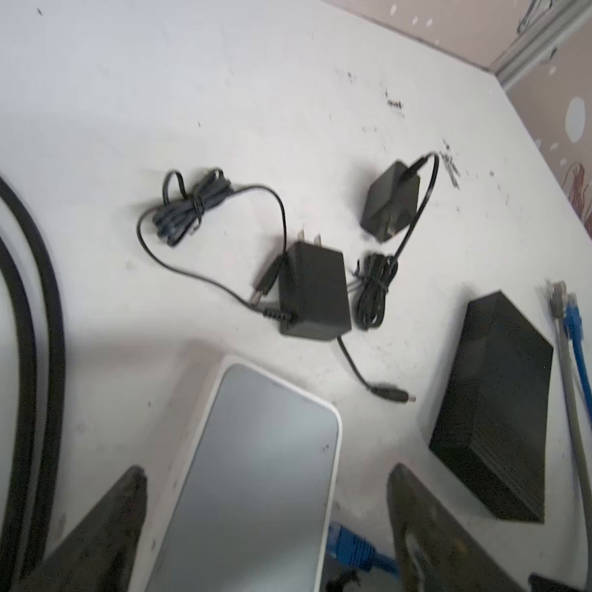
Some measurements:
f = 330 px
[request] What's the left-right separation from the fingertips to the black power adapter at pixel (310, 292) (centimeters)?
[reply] 2.7 centimeters right, approximately.
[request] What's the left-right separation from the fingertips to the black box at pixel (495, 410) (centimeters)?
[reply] 15.1 centimeters right, approximately.
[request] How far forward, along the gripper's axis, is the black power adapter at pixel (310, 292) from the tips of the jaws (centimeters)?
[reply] Roughly 10.3 centimeters.
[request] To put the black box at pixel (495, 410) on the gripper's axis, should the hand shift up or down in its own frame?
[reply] You'd move down.
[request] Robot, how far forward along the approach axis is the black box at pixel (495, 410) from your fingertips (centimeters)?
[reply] Roughly 9.6 centimeters.
